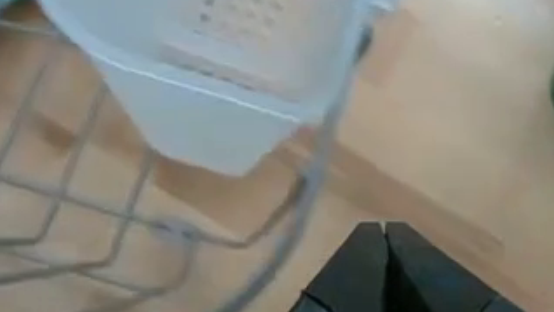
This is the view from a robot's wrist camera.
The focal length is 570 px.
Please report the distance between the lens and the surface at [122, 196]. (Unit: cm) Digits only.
24.8

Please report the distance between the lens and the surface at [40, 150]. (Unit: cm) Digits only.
25.5

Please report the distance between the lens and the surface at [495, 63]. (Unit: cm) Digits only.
26.3

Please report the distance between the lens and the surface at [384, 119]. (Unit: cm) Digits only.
25.5

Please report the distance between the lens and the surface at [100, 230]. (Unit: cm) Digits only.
24.4

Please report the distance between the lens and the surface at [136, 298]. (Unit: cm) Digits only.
23.5

